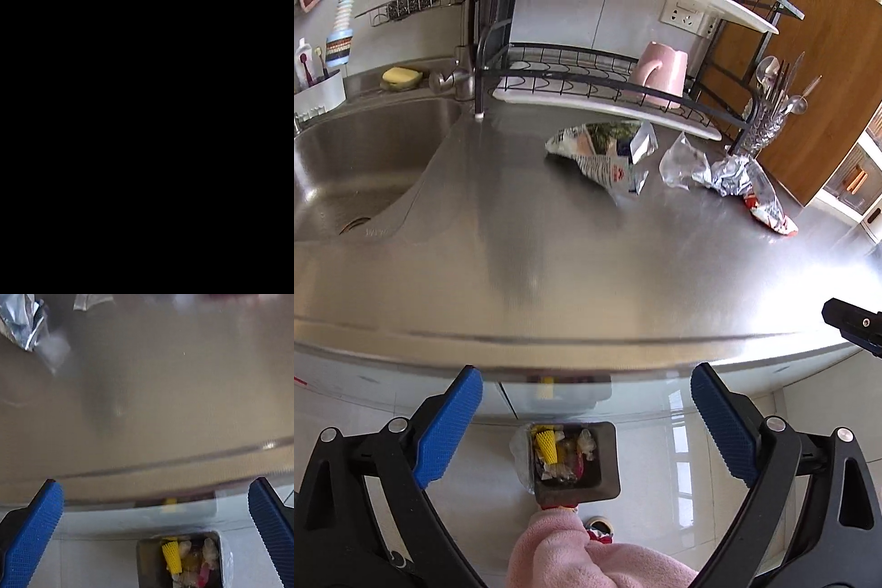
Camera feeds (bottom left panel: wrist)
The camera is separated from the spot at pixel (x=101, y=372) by 9.1 inches.
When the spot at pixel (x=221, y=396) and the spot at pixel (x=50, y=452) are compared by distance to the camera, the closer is the spot at pixel (x=221, y=396).
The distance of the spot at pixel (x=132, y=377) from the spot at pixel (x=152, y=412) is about 1.5 inches.
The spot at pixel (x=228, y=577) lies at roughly 26.8 inches from the camera.
